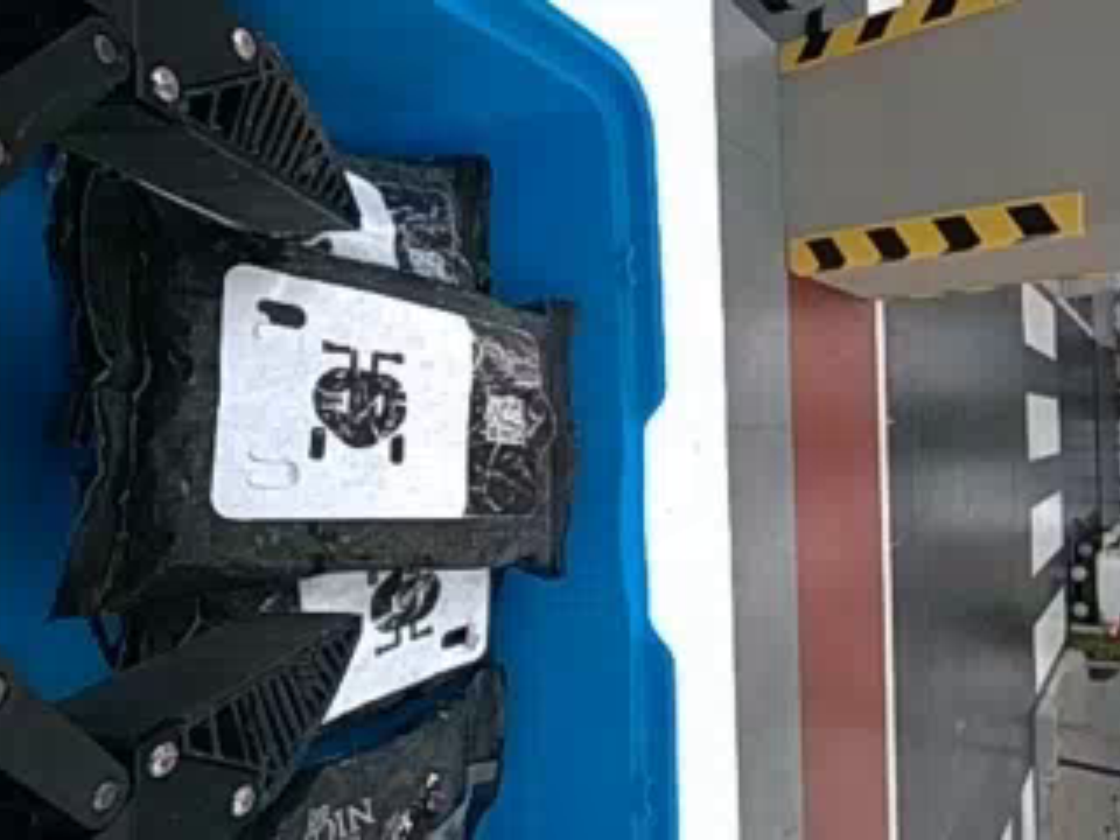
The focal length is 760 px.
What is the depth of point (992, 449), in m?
4.981
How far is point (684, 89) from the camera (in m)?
0.447
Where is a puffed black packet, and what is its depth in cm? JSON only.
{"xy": [323, 400], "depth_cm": 18.1}
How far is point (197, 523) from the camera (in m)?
0.160
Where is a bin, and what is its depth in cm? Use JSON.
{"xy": [439, 78], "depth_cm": 23.4}
